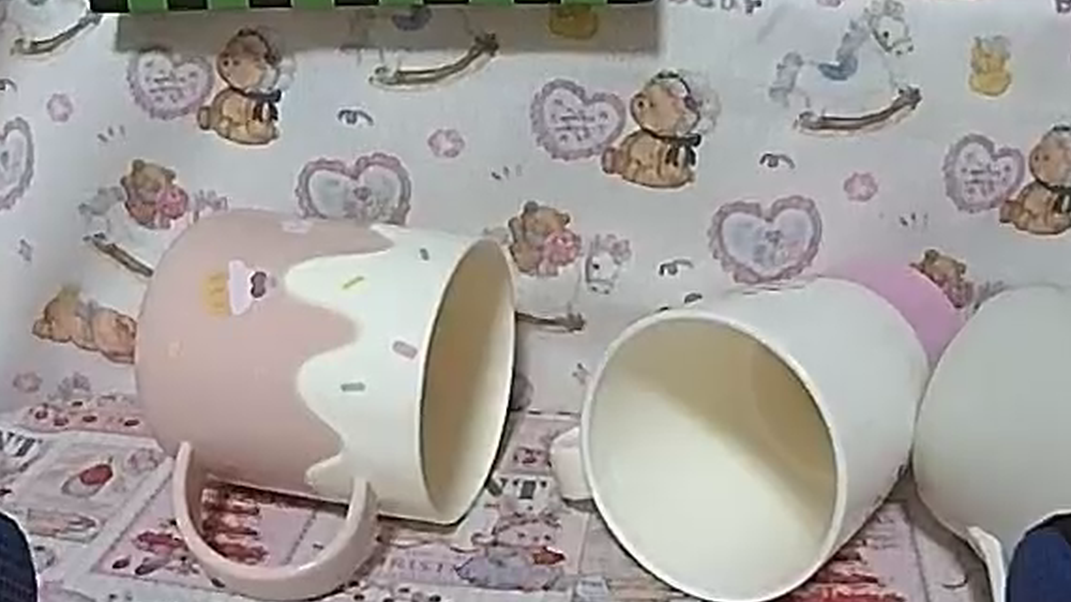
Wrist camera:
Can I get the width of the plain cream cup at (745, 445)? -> About 9.0 cm.
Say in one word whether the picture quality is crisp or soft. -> Soft
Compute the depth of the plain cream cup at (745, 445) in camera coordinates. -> About 30.8 cm.
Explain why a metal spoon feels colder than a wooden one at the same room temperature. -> Metal conducts heat away from your hand faster than wood does.
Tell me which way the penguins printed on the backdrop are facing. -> The animals printed on the backdrop are teddy bears and rocking horses, not penguins.
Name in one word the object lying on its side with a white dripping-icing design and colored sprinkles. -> Mug
